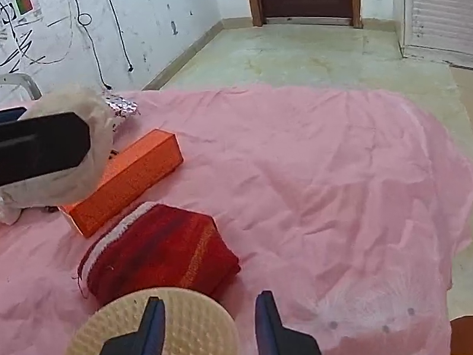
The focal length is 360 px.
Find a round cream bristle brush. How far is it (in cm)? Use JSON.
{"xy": [193, 346], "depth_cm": 12.1}
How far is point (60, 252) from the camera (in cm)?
22.2
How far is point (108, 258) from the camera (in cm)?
15.9
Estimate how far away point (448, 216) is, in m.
0.207
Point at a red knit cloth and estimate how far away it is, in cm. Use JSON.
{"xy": [165, 254], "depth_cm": 15.6}
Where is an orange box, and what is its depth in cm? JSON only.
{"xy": [121, 183], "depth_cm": 22.9}
